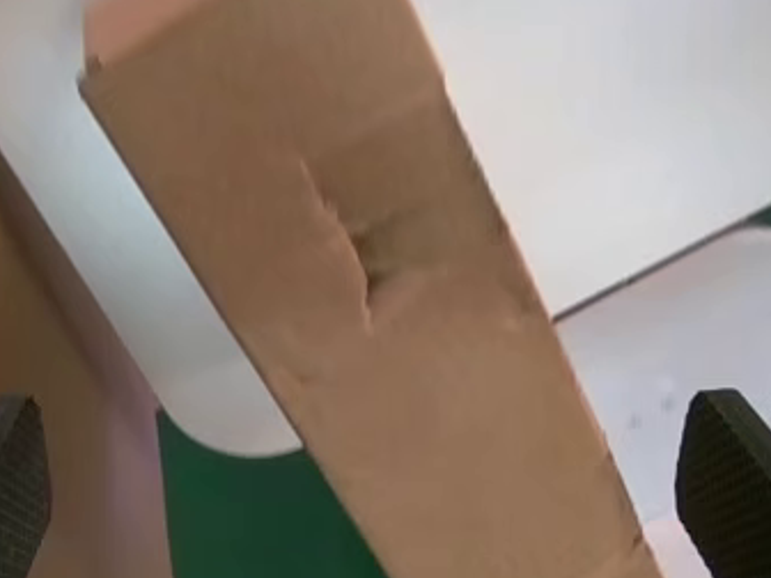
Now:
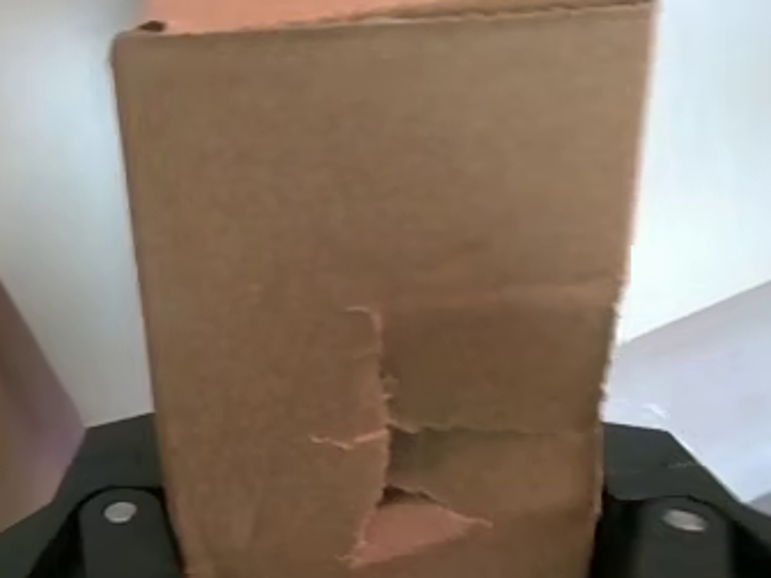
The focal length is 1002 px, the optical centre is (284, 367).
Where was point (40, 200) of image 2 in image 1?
[104, 193]
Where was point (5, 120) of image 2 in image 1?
[72, 127]
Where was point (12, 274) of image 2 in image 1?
[84, 258]
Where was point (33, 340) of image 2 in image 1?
[102, 316]
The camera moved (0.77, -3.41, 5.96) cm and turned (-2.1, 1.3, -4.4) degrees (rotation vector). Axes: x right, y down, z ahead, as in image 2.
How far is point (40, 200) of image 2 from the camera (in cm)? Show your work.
In image 1: (104, 193)
Lens distortion: small
Corrected for the turn = (104, 193) rotated by (2.1, -1.3, 4.4) degrees = (95, 140)
Parallax in y = 140 − 200 = -60 px
Pixels from centre = 140 − 367 = -227 px
Depth = (focal length × move down − pixels from centre × move ahead) ÷ parallax = (1002 × (-3.41) − (-227) × 5.96) ÷ (-60) = (-3416.82 − (-1352.92)) ÷ (-60) = -2063.9 ÷ (-60) = 34.4 cm
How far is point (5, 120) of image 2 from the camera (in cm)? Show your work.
In image 1: (72, 127)
Lens distortion: small
Corrected for the turn = (72, 127) rotated by (2.1, -1.3, 4.4) degrees = (67, 70)
Parallax in x = 67 − 5 = 62 px
Pixels from centre = 67 − 284 = -217 px
Depth = (focal length × move right − pixels from centre × move ahead) ÷ parallax = (1002 × 0.77 − (-217) × 5.96) ÷ 62 = (771.54 − (-1293.32)) ÷ 62 = 2064.86 ÷ 62 = 33.3 cm
